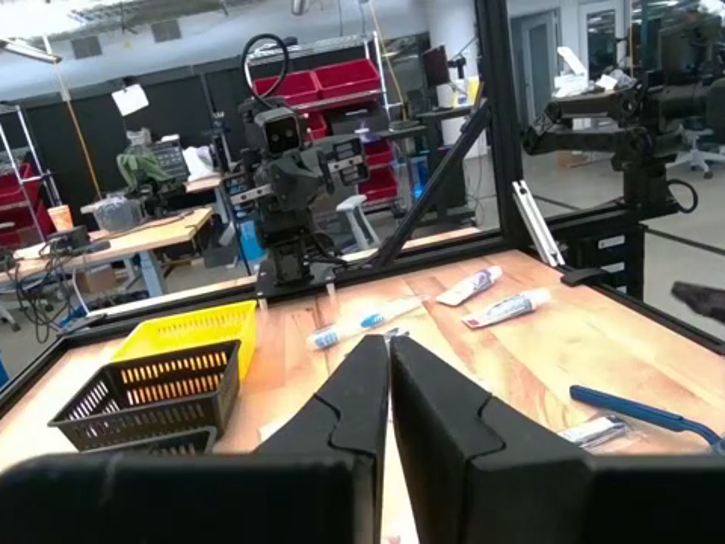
How far off is the point at [662, 244] from whoever took this picture? Tell me briefly.
The depth is 290.2 centimeters.
The point at [394, 488] or the point at [43, 133], which one's closer? Tell me briefly.
The point at [394, 488] is in front.
Estimate depth: the point at [263, 399]. Tell me briefly.
Estimated at 49.1 centimeters.
